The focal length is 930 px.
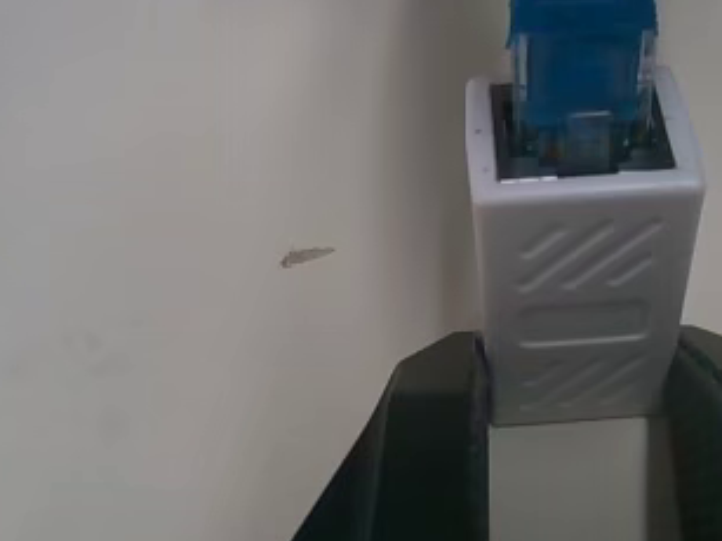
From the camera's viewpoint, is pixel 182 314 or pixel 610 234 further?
pixel 182 314

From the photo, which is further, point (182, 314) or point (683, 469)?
point (182, 314)

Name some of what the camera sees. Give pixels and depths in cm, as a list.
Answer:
- white coupler [589,259]: 8.3 cm

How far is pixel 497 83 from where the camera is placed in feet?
0.291

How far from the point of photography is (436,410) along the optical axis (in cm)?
7.6

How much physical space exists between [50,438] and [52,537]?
1.2cm

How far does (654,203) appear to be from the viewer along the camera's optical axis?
79mm

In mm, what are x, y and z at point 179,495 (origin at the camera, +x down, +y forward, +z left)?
(24, 101, 19)

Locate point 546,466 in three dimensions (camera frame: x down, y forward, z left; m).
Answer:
(0.021, 0.097, -0.020)

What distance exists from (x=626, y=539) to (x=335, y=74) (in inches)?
3.34

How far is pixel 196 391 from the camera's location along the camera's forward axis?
0.109 meters

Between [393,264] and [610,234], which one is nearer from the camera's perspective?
[610,234]

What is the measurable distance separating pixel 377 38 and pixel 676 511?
0.298ft

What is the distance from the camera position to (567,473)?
9.6cm

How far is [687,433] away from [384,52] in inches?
3.34

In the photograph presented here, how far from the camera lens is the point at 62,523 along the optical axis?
0.102 meters

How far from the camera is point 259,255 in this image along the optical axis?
0.397ft

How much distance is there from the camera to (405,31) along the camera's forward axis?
0.492 ft
